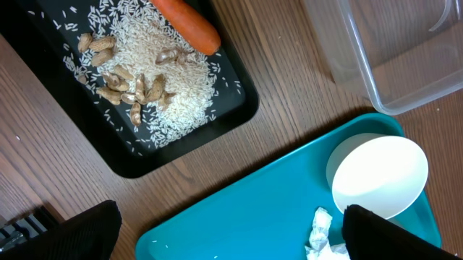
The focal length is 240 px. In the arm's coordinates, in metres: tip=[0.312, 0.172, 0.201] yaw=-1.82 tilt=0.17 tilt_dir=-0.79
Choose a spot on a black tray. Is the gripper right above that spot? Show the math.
Black tray: pixel (30, 32)
Going straight down, the gripper lands at: (217, 106)
Gap right in the image ~ -0.195 m
Gap up in the image ~ 0.082 m
Image right, in the arm's axes = (cos(yaw), sin(yaw)) = (cos(-1.82), sin(-1.82)) = (-0.247, -0.969)
Image up, in the arm's axes = (-sin(yaw), cos(yaw)) = (0.969, -0.247)
Move = gap right * image right + gap up * image up = -0.195 * (-0.247, -0.969) + 0.082 * (0.969, -0.247) = (0.128, 0.169) m
Target = tip + move = (0.312, 0.172) + (0.128, 0.169) = (0.440, 0.341) m
Length of the move = sqrt(0.128**2 + 0.169**2) = 0.212 m
Lined up (within 0.02 m)? 0.212 >= 0.02, so no
